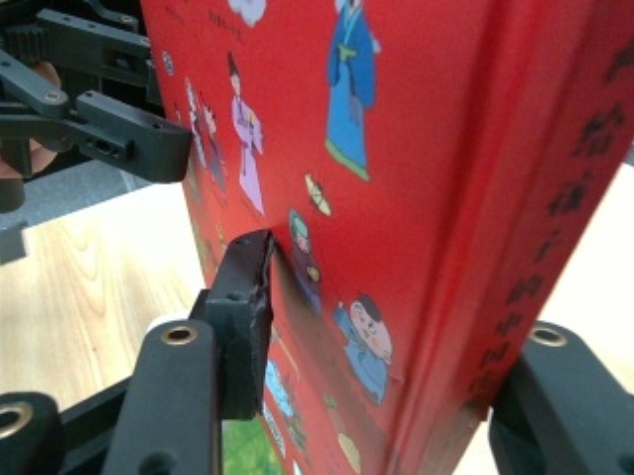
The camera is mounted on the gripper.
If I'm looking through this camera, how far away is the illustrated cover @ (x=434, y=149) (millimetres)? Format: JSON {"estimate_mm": 49}
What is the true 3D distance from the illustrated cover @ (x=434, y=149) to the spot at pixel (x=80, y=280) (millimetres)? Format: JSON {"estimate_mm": 345}
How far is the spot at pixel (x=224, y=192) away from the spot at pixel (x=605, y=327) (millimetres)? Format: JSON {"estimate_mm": 272}
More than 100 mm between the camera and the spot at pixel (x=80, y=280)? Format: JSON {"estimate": true}
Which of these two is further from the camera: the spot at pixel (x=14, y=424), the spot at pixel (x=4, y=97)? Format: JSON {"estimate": "spot at pixel (x=4, y=97)"}
